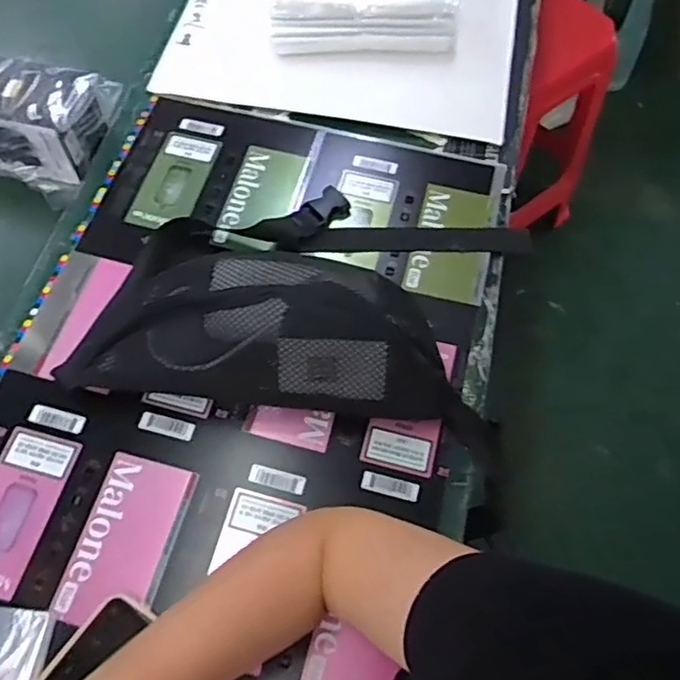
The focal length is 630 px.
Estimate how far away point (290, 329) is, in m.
0.467
